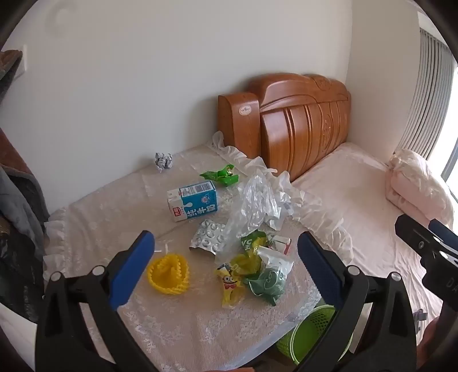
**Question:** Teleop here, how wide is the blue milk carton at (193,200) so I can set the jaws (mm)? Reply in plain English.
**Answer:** A gripper closing on the blue milk carton at (193,200) needs an opening of about 72 mm.

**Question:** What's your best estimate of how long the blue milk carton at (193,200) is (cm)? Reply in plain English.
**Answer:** In the real world, the longest dimension of the blue milk carton at (193,200) is about 10.6 cm.

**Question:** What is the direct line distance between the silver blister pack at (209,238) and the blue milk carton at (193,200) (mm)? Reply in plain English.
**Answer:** The direct distance between the silver blister pack at (209,238) and the blue milk carton at (193,200) works out to 89 mm.

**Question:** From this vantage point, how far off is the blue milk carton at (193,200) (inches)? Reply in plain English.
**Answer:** The estimated depth of the blue milk carton at (193,200) from the camera is 14.7 in.

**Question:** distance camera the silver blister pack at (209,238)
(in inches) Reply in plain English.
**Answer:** From the viewpoint of this photo, the silver blister pack at (209,238) is 13.1 in away.

